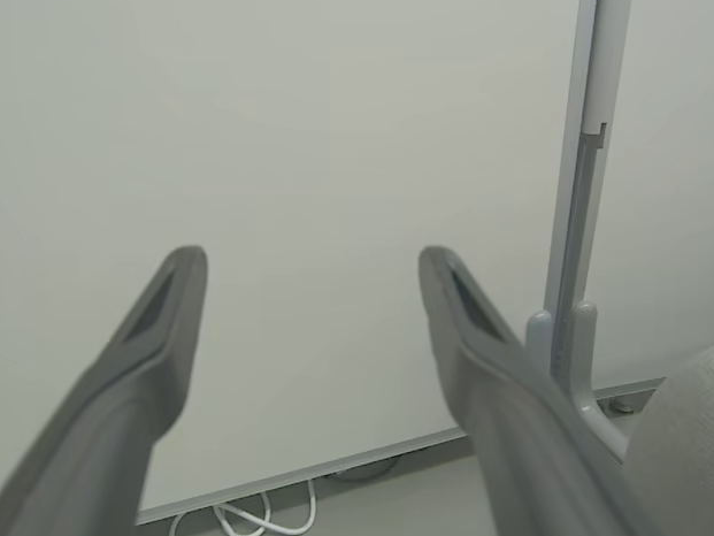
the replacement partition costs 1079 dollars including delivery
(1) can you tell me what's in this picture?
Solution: two grey gripper fingers point at a big plain pale panel, with a metal upright on the right and some white cable near the floor.
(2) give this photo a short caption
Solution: an open grey gripper in front of a blank pale panel.
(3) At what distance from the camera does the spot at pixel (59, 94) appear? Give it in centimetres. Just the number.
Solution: 49.2
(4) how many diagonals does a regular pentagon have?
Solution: a regular pentagon has five diagonals.
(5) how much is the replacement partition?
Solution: it costs 1079 dollars.
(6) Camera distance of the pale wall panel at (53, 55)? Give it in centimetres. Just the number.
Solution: 47.8
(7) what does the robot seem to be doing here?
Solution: nothing clear, just facing a blank panel with an empty gripper
